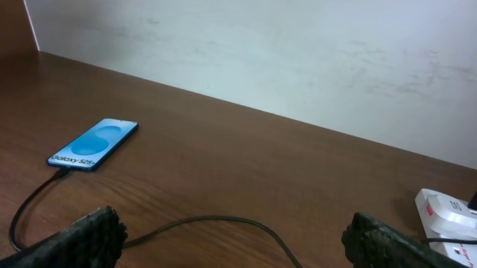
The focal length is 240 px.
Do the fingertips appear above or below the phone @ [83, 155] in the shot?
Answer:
In the shot, the fingertips are below the phone @ [83, 155].
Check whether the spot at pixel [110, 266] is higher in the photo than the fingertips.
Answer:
No.
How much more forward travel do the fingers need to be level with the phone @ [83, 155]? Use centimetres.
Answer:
Something like 26.2 centimetres.
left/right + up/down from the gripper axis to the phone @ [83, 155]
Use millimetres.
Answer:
The gripper should go 246 millimetres to the left and 121 millimetres down.
